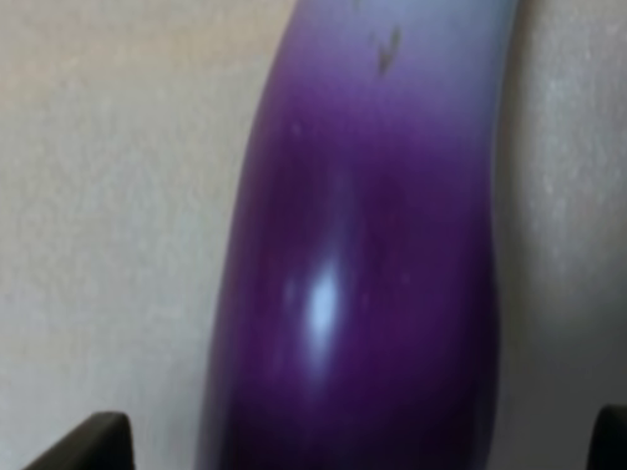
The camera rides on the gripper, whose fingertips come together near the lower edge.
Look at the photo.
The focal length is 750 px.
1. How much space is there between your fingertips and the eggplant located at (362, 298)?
roughly 3.2 centimeters
